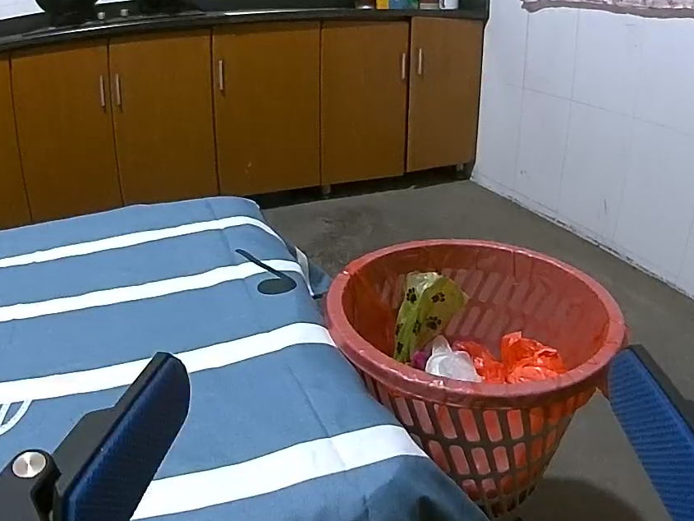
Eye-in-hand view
To get to the yellow-green wrapper at pixel (x=427, y=312), does the red basket at pixel (x=498, y=421) need to travel up or down in the frame? Return JSON.
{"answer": "up"}
the move from the orange bag at pixel (x=521, y=357) to the red basket at pixel (x=498, y=421) in camera left/right, up/down, forward/back? Use mm. A rough figure will do. Use signs: + is right and up and forward. Return JSON.
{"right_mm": -48, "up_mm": -10, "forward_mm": -134}
Which way should someone move the white scrap at pixel (x=452, y=361) so it appears centred left-to-right in the photo, with the camera unchanged? Return JSON.
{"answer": "left"}
